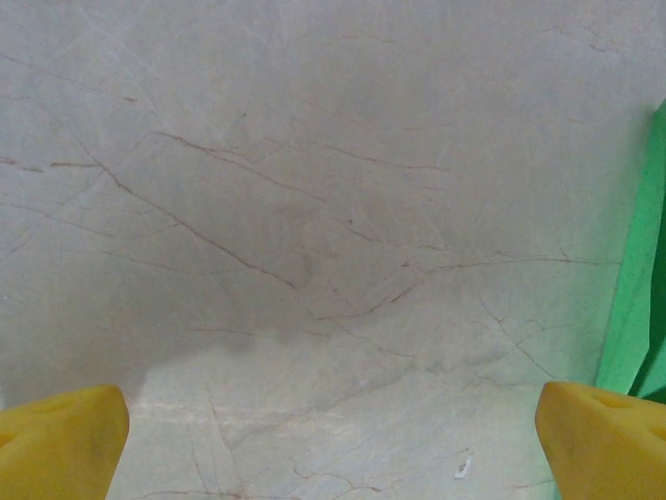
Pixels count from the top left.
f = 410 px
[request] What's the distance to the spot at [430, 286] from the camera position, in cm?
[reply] 14.0
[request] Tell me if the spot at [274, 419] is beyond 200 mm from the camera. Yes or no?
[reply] no
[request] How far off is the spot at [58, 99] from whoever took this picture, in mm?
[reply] 93
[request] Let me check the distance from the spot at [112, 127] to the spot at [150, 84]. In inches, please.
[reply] 0.5
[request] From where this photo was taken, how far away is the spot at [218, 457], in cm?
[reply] 12.2
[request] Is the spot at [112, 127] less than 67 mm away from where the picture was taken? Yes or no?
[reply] no
